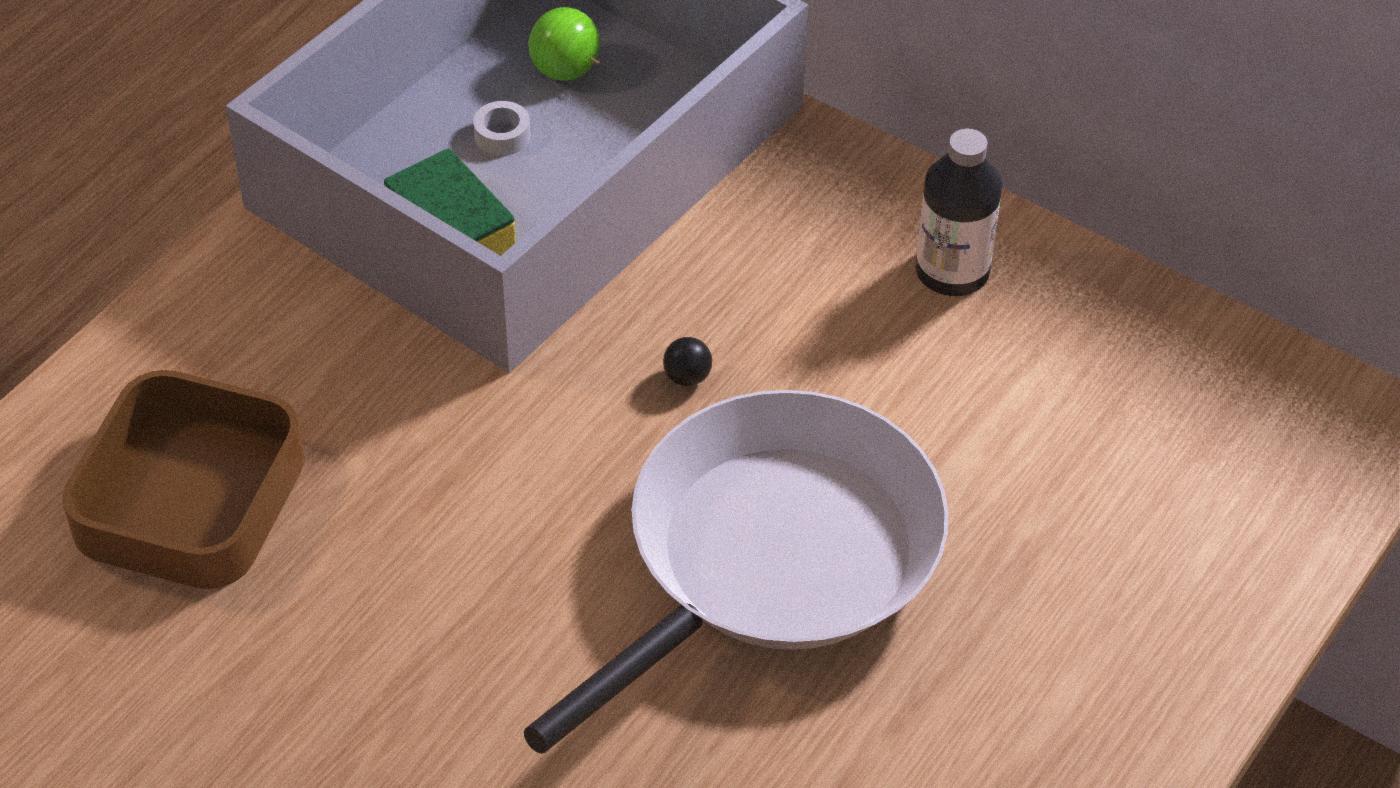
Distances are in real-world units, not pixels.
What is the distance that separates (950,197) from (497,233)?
37.9 cm

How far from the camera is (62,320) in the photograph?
10.738 ft

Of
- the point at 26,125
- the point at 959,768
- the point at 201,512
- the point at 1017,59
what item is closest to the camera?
the point at 959,768

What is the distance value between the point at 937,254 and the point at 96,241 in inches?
61.34

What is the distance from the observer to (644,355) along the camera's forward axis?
83.96 inches

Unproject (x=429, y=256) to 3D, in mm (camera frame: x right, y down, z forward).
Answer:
(-216, -110, 2084)

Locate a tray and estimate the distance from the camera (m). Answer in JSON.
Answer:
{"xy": [184, 479], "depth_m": 2.041}

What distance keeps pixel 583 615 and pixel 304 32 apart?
184.5 centimetres

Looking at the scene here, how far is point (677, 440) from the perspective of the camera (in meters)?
2.026

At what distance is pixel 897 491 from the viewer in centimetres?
203.0

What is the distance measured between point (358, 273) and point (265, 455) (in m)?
0.200

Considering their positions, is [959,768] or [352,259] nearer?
[959,768]

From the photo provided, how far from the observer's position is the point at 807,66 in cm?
272.3

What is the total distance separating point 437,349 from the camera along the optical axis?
84.03 inches

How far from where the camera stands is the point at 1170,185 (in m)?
2.521

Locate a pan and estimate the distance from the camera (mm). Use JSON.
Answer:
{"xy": [773, 532], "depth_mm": 2012}

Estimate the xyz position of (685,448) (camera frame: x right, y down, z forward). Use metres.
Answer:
(-0.011, 0.042, 2.032)

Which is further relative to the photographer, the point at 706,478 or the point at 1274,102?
the point at 1274,102

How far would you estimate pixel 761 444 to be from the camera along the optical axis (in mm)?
2062
